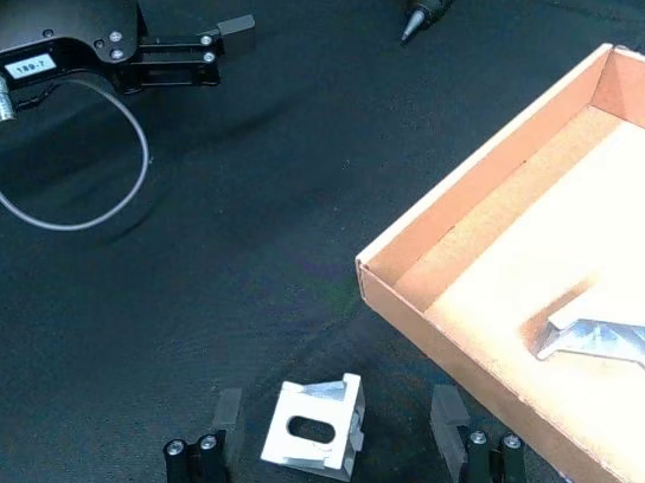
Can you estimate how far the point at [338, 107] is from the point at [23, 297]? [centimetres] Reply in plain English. In the real scene, the point at [23, 297] and the point at [338, 107] are separated by 24 cm, point to point.
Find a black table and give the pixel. [221, 257]
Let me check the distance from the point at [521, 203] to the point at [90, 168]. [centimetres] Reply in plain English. In the real scene, the point at [521, 203] and the point at [90, 168] are separated by 28 cm, point to point.
